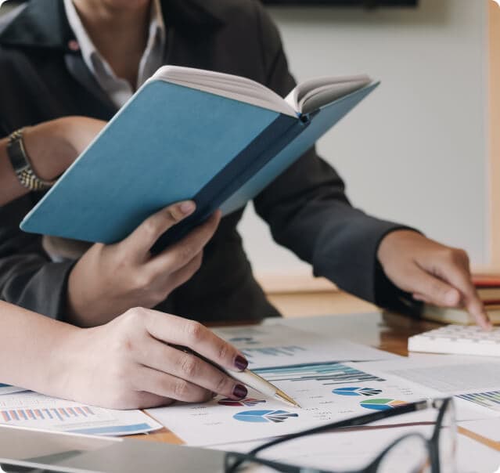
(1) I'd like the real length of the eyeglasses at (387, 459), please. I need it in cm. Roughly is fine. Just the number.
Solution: 13
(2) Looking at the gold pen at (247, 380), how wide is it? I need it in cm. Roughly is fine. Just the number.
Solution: 1
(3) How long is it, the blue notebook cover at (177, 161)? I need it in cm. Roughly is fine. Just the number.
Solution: 33
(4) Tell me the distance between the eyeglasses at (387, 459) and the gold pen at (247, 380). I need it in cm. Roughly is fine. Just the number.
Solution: 22
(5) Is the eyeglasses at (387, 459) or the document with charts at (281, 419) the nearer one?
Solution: eyeglasses
